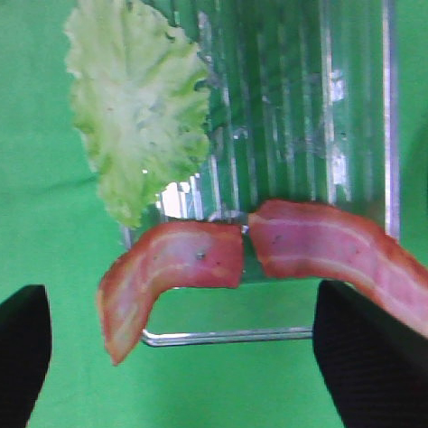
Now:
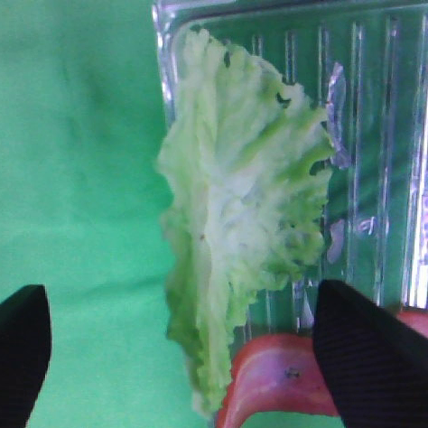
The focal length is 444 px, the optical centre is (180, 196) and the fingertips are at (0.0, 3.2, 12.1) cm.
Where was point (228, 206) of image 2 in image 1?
[139, 111]
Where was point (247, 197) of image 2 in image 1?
[153, 108]
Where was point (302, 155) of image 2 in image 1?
[188, 78]
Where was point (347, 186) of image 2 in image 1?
[221, 102]
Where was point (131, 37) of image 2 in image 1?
out of view
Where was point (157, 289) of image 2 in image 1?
[97, 186]
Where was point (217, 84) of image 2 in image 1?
[122, 20]
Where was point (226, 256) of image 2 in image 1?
[139, 147]
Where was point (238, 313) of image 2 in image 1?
[153, 195]
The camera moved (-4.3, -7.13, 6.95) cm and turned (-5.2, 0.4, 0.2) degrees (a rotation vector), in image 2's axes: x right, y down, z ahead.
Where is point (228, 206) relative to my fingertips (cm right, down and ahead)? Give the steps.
Match in image 1: (139, 111)
Lens distortion: small
Corrected for the turn = (139, 111) rotated by (5.2, -0.4, -0.2) degrees = (135, 68)
Disparity in y = 68 − 206 = -138 px
Pixels from centre = 68 − 196 = -128 px
Depth = (focal length × move down − pixels from centre × move ahead) / disparity = (444 × (-7.13) − (-128) × 6.95) / (-138) = (-3165.72 − (-889.6)) / (-138) = -2276.12 / (-138) = 16.5 cm
Right of the camera = (x − centre x) × depth / focal length = (228 − 180) × 16.5 / 444 = 1.8 cm
Down from the camera = (y − centre y) × depth / focal length = (206 − 196) × 16.5 / 444 = 0.4 cm
Offset = (right, down, depth) − fingertips = (1.8, 0.4, 16.5) − (0.0, 3.2, 12.1) = (1.8, -2.8, 4.4) cm
Would the fingertips close on that exact spot? no
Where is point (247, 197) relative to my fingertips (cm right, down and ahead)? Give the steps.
Match in image 1: (153, 108)
Lens distortion: small
Corrected for the turn = (153, 108) rotated by (5.2, -0.4, -0.2) degrees = (149, 65)
Disparity in y = 65 − 197 = -132 px
Pixels from centre = 65 − 196 = -131 px
Depth = (focal length × move down − pixels from centre × move ahead) / disparity = (444 × (-7.13) − (-131) × 6.95) / (-132) = (-3165.72 − (-910.45)) / (-132) = -2255.27 / (-132) = 17.1 cm
Right of the camera = (x − centre x) × depth / focal length = (247 − 180) × 17.1 / 444 = 2.6 cm
Down from the camera = (y − centre y) × depth / focal length = (197 − 196) × 17.1 / 444 = 0.0 cm
Offset = (right, down, depth) − fingertips = (2.6, 0.0, 17.1) − (0.0, 3.2, 12.1) = (2.6, -3.2, 5.0) cm
Would the fingertips close on that exact spot? no
